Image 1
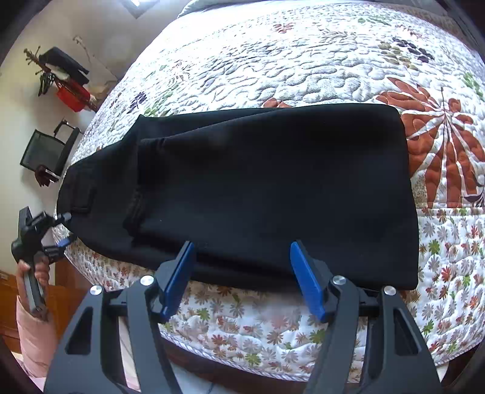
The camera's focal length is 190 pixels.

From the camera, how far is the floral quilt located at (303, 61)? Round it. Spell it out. Seven inches.
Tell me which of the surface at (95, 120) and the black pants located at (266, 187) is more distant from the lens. The surface at (95, 120).
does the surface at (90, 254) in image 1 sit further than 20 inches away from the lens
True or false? False.
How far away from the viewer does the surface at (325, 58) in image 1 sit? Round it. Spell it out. Seven inches.
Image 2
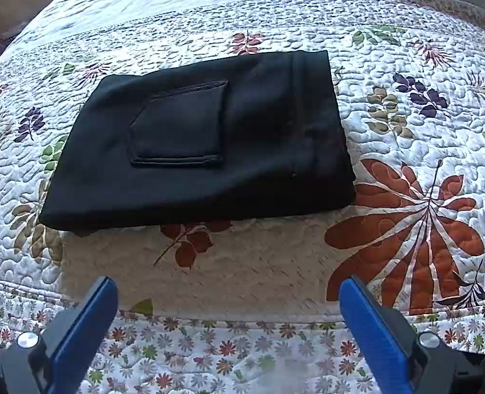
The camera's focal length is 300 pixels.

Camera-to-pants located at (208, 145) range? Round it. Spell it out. Ten inches.
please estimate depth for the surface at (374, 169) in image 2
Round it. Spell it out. Eleven inches.
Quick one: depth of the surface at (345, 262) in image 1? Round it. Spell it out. Four inches.
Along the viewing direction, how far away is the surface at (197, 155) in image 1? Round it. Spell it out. Seven inches.
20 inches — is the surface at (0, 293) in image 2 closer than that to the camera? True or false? True.
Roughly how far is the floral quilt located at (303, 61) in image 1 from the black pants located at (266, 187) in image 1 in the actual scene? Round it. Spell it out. Eight inches.
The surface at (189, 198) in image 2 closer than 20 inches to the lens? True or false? True.
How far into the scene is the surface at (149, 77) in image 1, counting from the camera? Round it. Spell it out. Sixteen inches.
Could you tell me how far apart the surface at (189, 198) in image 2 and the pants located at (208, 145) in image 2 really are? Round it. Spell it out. Two inches.
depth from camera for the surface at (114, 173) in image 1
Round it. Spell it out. Nine inches.
